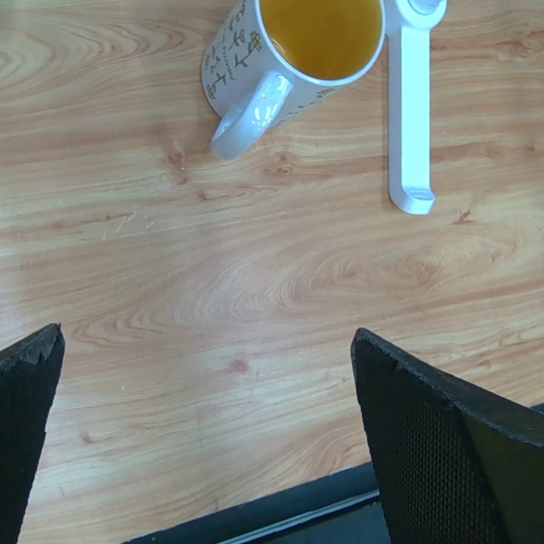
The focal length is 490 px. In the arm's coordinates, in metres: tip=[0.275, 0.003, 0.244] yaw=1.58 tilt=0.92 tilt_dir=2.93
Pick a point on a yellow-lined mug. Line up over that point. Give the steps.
Yellow-lined mug: pixel (283, 74)
Spot straight below the gripper: (123, 304)
Error right in the picture ~ 0.079 m
Error up in the picture ~ 0.140 m
Picture right, in the arm's axes = (cos(yaw), sin(yaw)) = (cos(1.58), sin(1.58)) = (-0.009, 1.000)
Picture up, in the arm's axes = (-sin(yaw), cos(yaw)) = (-1.000, -0.009)
Move = error right * picture right + error up * picture up = 0.079 * (-0.009, 1.000) + 0.140 * (-1.000, -0.009) = (-0.141, 0.078) m
New position = tip + move = (0.275, 0.003) + (-0.141, 0.078) = (0.134, 0.081) m
Distance to move = sqrt((-0.141)**2 + 0.078**2) = 0.161 m
Already lined up (within 0.02 m)? 0.161 >= 0.02, so no
